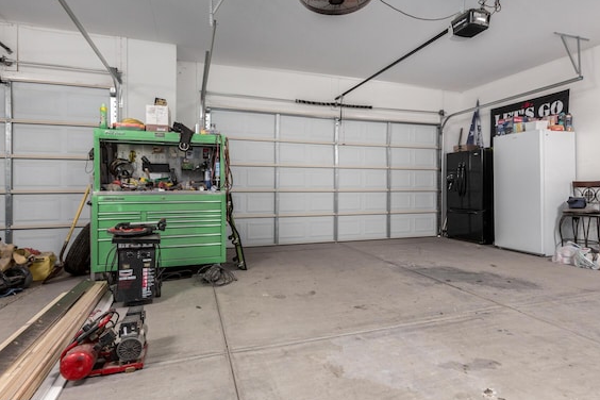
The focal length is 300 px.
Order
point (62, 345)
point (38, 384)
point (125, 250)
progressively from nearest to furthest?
point (38, 384), point (62, 345), point (125, 250)

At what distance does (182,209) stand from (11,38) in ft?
11.2

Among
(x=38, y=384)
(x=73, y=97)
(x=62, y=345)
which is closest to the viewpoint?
(x=38, y=384)

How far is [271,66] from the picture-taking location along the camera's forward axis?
17.9 feet

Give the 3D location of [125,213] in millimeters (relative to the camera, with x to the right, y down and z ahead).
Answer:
(-1876, 141, 3286)

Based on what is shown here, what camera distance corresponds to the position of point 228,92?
17.6 ft

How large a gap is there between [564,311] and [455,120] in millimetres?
5184

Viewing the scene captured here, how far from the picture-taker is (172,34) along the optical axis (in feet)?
14.1

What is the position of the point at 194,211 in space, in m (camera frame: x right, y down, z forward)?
(-1.23, 0.13, 3.54)

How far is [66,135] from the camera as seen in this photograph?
4.32 m

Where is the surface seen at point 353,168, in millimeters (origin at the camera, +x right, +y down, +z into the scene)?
(1101, -643, 6145)

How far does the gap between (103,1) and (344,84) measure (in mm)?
4013

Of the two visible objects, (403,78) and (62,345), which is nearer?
(62,345)

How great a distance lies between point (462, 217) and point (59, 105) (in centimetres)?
699

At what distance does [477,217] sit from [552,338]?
3.99 meters

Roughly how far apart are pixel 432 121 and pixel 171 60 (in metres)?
5.30

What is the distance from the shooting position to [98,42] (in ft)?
14.2

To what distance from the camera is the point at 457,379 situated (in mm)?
1608

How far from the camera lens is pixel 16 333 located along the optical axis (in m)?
2.03

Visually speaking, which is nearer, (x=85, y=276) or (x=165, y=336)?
(x=165, y=336)

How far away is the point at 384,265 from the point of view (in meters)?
4.11

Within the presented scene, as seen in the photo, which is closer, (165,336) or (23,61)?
(165,336)

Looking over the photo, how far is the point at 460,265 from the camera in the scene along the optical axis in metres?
4.08
